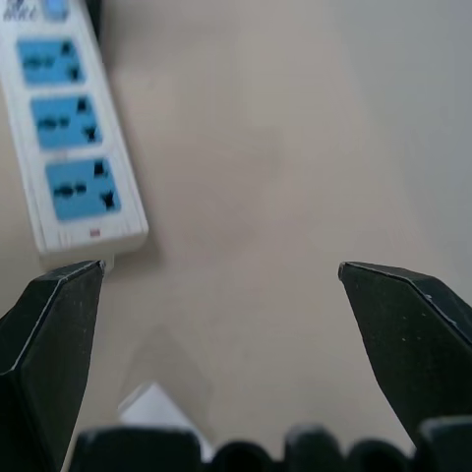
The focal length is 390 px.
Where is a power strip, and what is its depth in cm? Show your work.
Position in the image: (86, 211)
Edge pixels: (13, 136), (115, 113)
Span in the image = √((115 − 13)² + (136 − 113)²) = 105 px
Real span ≈ 5.5 cm
Distance = focal length × real span ÷ span in the image = 390 × 5.5 ÷ 105 = 20.4 cm
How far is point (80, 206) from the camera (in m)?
0.191
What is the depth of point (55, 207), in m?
0.187
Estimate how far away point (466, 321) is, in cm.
6.5
